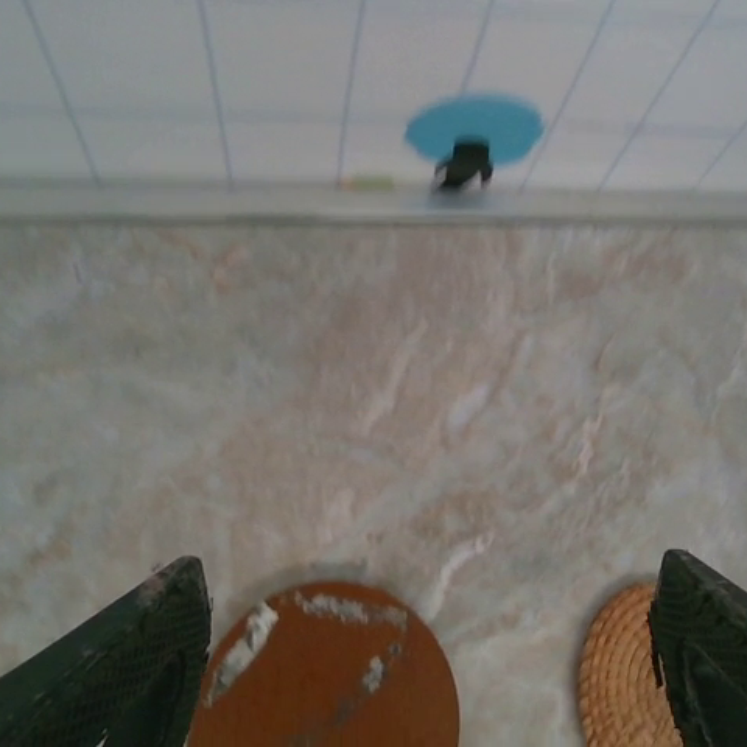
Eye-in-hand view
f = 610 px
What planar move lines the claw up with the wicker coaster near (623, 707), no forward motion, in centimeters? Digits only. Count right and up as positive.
+8.9, -18.5
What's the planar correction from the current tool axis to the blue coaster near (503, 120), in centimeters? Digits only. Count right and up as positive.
+4.7, +4.0
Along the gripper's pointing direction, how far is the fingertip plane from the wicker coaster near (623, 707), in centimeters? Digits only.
10.4
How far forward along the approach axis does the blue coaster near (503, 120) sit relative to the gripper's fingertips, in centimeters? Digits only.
34.3
